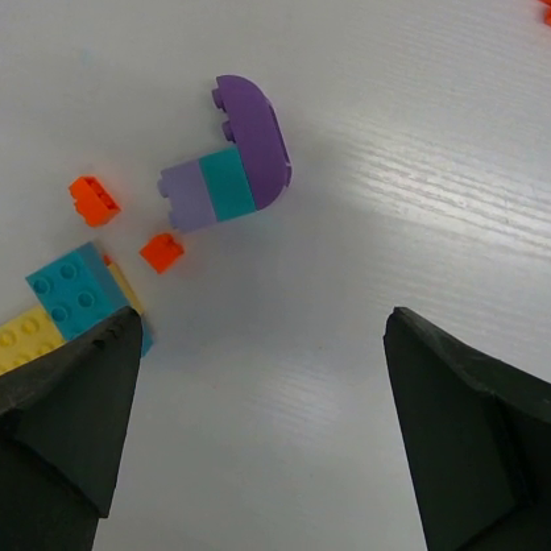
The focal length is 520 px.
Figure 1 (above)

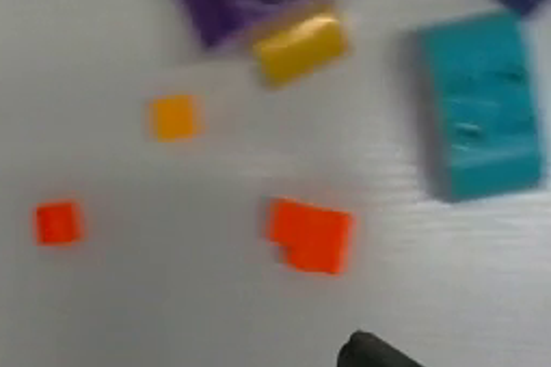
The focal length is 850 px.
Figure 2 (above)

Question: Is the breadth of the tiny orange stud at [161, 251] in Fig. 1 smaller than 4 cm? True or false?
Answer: true

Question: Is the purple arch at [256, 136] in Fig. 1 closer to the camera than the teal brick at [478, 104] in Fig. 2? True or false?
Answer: true

